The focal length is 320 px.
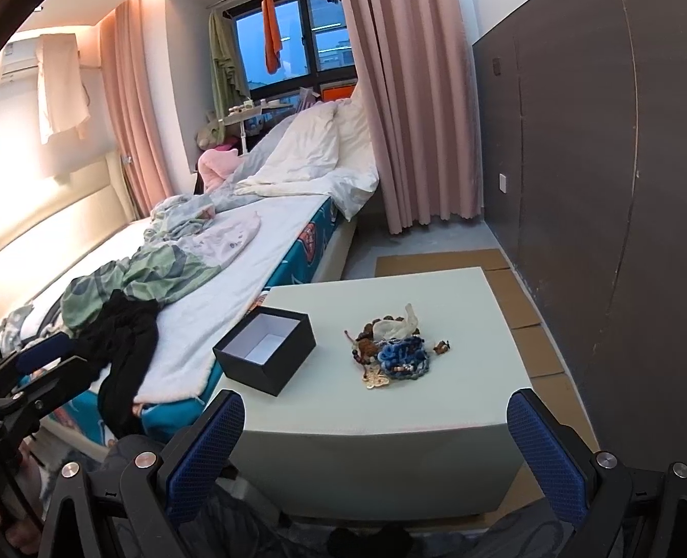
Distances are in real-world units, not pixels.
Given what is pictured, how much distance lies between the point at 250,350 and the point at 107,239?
2.35 m

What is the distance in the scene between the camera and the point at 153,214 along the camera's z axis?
1484 millimetres

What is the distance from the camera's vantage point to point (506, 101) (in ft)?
3.75

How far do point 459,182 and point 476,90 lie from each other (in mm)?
615

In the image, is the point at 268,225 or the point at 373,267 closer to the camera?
the point at 268,225

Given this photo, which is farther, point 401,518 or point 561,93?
point 561,93

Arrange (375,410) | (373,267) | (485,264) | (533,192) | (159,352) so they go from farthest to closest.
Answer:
(373,267) → (485,264) → (533,192) → (159,352) → (375,410)

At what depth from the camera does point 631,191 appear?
442mm

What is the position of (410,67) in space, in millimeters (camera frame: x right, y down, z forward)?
(338, -1197, 1451)

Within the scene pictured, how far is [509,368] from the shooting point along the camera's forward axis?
355 mm

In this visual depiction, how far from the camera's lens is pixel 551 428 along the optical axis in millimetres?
71

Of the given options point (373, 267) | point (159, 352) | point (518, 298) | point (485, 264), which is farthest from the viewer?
point (373, 267)

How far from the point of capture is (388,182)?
1.69 m

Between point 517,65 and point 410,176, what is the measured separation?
37.61 inches

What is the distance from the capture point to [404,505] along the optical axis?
421mm

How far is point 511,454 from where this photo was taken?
31.3 cm

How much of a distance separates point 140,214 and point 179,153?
2.246ft

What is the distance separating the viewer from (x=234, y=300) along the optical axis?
0.66 m

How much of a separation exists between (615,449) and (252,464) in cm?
80.9

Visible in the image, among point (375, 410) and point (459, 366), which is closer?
point (375, 410)

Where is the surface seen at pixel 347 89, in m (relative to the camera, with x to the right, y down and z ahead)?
(0.000, -1.615, 2.327)

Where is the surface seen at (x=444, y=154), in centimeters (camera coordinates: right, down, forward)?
(58.4, -75.3, 169.9)

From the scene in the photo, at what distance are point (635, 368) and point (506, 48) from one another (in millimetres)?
1320
